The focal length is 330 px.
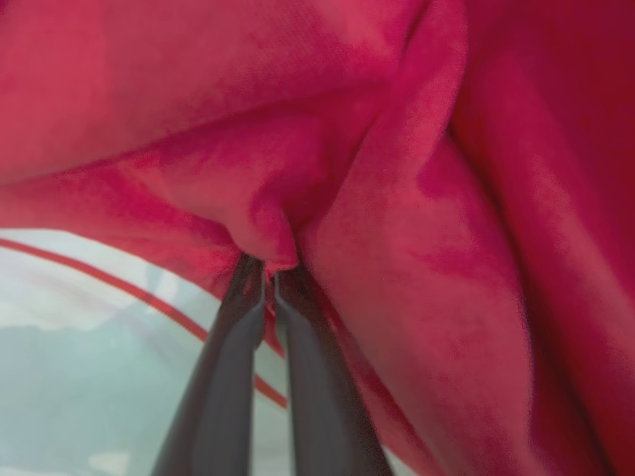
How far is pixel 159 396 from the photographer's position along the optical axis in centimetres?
11.1

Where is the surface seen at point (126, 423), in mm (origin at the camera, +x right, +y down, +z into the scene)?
(-69, 68, 110)

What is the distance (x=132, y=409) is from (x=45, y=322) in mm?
43

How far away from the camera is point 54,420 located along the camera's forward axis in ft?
0.34

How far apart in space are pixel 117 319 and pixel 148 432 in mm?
45

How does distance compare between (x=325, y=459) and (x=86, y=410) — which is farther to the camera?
(x=86, y=410)

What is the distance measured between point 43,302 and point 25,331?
0.01 m

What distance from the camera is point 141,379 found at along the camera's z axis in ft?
0.36

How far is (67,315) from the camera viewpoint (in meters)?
0.10

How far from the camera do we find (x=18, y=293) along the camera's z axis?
92 millimetres

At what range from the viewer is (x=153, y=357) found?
0.11 meters

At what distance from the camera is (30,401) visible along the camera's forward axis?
0.329 feet

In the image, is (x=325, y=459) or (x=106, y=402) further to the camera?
(x=106, y=402)

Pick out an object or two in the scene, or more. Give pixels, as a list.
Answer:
- clothing [319,133]

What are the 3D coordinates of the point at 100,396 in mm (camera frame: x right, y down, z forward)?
(-76, 57, 106)

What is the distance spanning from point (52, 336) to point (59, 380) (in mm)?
17

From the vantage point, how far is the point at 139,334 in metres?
0.11
